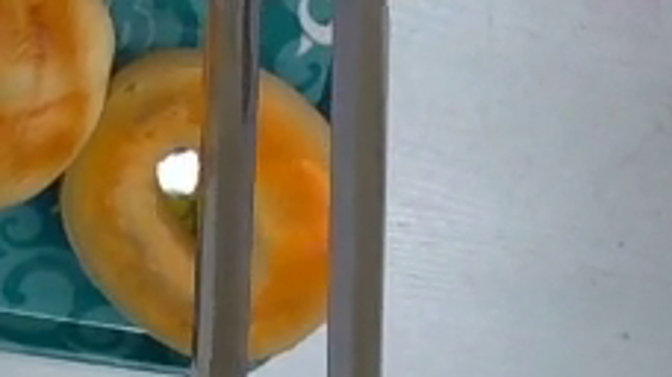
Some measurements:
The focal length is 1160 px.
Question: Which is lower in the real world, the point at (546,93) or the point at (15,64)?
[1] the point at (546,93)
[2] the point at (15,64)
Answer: [1]

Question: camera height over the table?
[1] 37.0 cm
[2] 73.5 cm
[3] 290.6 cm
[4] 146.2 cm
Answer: [1]

